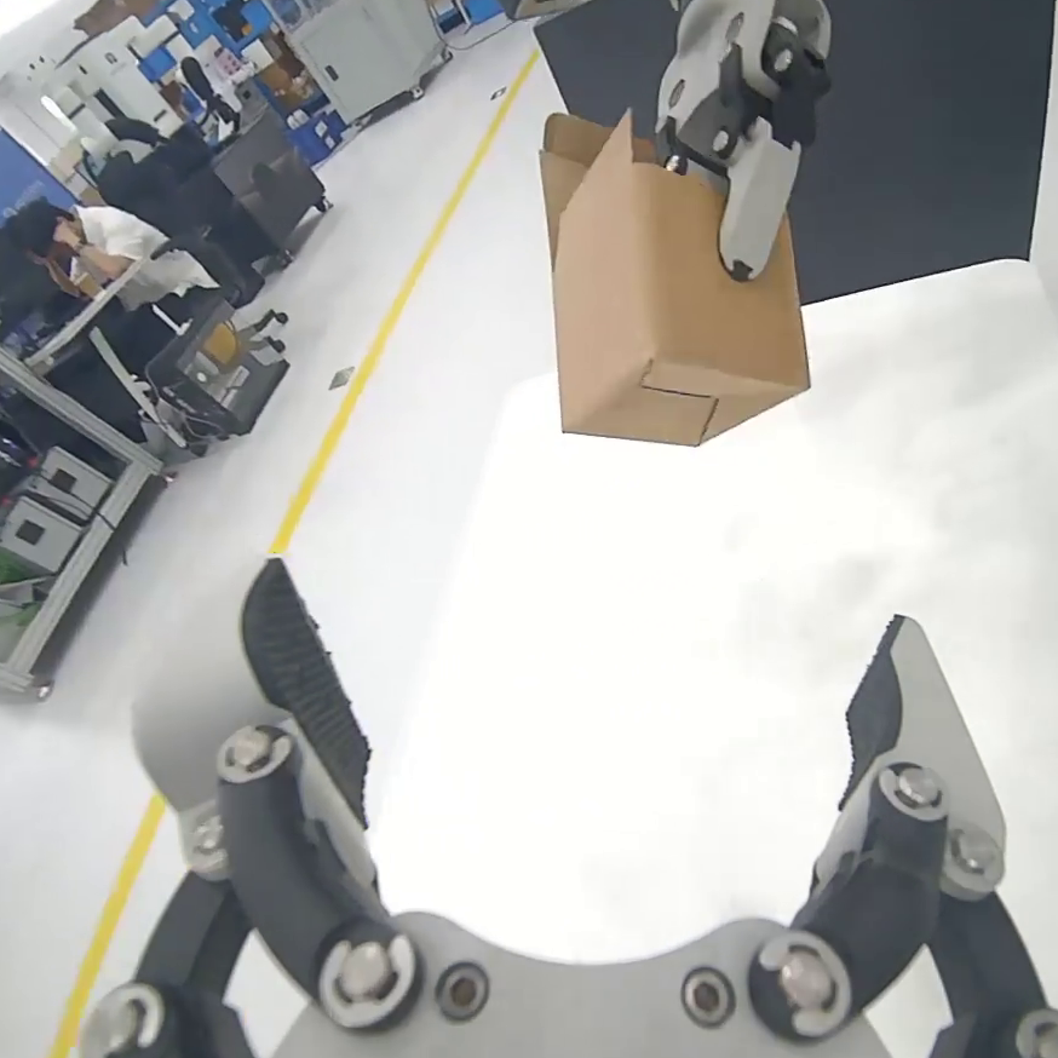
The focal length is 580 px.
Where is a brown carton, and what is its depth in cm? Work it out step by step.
Position in the image: (670, 349)
Edge pixels: (666, 171), (688, 443)
Apparent span = sqrt((688 - 666)^2 + (443 - 171)^2) = 273 px
Actual span ≈ 10.9 cm
Distance from the camera = focal length * actual span / apparent span = 580 * 10.9 / 273 = 23.2 cm
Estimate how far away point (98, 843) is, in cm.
172.6
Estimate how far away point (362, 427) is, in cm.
229.0
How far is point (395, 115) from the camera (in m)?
4.91
